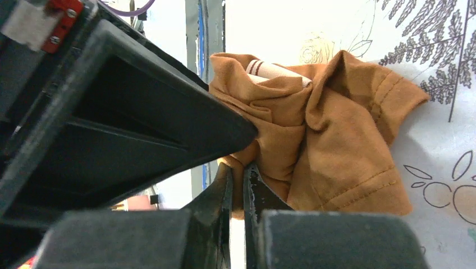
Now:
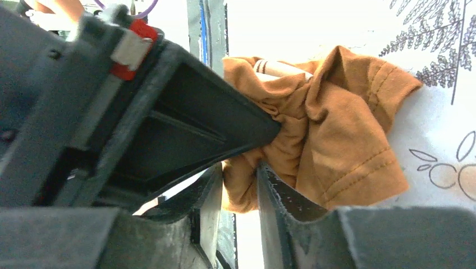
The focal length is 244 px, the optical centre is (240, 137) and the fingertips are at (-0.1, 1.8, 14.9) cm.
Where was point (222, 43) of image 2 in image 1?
[218, 44]
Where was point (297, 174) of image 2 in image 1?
[291, 182]
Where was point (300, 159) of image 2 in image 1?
[294, 167]
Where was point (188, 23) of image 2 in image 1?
[186, 22]
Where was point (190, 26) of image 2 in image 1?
[187, 25]
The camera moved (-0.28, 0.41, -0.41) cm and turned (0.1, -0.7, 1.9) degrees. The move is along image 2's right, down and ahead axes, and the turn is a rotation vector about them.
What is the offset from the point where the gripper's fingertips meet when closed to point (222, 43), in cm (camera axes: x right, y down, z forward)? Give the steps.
Same point in image 1: (218, 44)
Lens distortion: small
Corrected for the turn = (218, 44) rotated by (-0.1, 0.7, -1.9) degrees = (218, 45)
Parallax in x = 218 - 222 = -4 px, too small to triangulate
Depth ≈ 25.2 cm
Right of the camera = (x - centre x) * depth / focal length = (222 - 240) * 25.2 / 244 = -1.9 cm
Down from the camera = (y - centre y) * depth / focal length = (43 - 137) * 25.2 / 244 = -9.7 cm
From the fingertips = (right, down, depth) - fingertips = (-1.9, -9.7, 25.2) - (-0.1, 1.8, 14.9) = (-1.8, -11.5, 10.3) cm
Would the fingertips close on that exact spot? no
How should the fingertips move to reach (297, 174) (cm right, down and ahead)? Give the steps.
Same point in image 1: (291, 182)
Lens distortion: small
Corrected for the turn = (291, 182) rotated by (-0.1, 0.7, -1.9) degrees = (296, 181)
Parallax in y = 181 - 174 = 7 px, too small to triangulate
Depth ≈ 13.2 cm
Right of the camera = (x - centre x) * depth / focal length = (297 - 240) * 13.2 / 244 = 3.1 cm
Down from the camera = (y - centre y) * depth / focal length = (174 - 137) * 13.2 / 244 = 2.0 cm
From the fingertips = (right, down, depth) - fingertips = (3.1, 2.0, 13.2) - (-0.1, 1.8, 14.9) = (3.2, 0.2, -1.7) cm
Would the fingertips close on that exact spot? maybe
